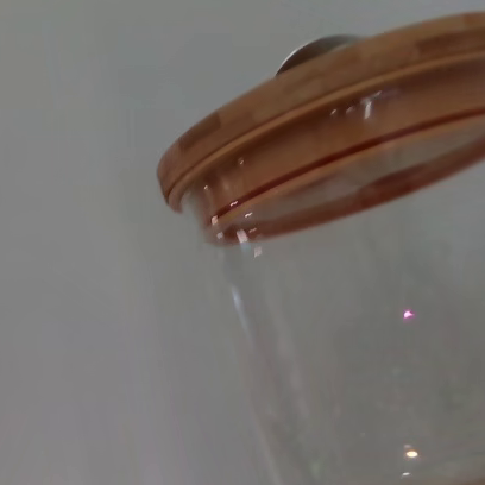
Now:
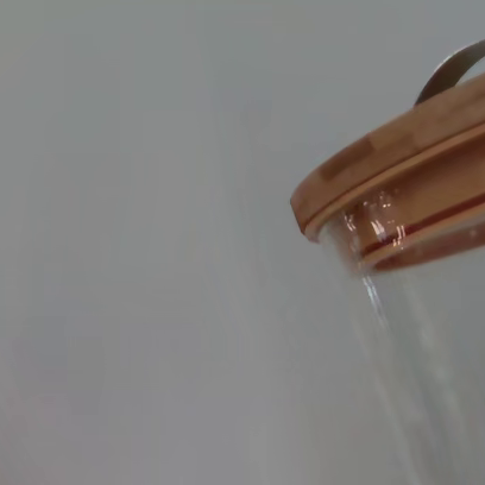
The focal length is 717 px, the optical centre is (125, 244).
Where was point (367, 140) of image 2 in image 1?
[216, 116]
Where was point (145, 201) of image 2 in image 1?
[36, 184]
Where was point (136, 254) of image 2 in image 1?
[26, 236]
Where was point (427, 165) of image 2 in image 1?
[264, 138]
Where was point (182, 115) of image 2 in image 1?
[72, 101]
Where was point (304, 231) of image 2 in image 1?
[168, 200]
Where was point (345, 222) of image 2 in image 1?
[200, 191]
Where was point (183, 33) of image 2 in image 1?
[74, 22]
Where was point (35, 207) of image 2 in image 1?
out of view
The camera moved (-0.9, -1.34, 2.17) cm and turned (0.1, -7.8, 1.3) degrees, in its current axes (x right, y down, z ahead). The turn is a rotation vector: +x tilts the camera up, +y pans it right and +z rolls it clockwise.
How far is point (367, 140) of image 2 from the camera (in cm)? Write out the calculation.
In image 1: (216, 116)
Lens distortion: small
With the camera's turn undone = (216, 116) rotated by (-0.1, 7.8, -1.3) degrees = (314, 111)
Disparity in x = 314 − 367 = -53 px
Pixels from centre = 314 − 125 = 189 px
Depth = (focal length × move right − pixels from centre × move ahead) / disparity = (717 × (-0.9) − 189 × 2.17) / (-53) = (-645.3 − 410.13) / (-53) = -1055.43 / (-53) = 19.9 cm
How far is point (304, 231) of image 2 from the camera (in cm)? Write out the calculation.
In image 1: (168, 200)
Lens distortion: small
With the camera's turn undone = (168, 200) rotated by (-0.1, 7.8, -1.3) degrees = (266, 198)
Disparity in x = 266 − 304 = -38 px
Pixels from centre = 266 − 125 = 141 px
Depth = (focal length × move right − pixels from centre × move ahead) / disparity = (717 × (-0.9) − 141 × 2.17) / (-38) = (-645.3 − 305.97) / (-38) = -951.27 / (-38) = 25.0 cm
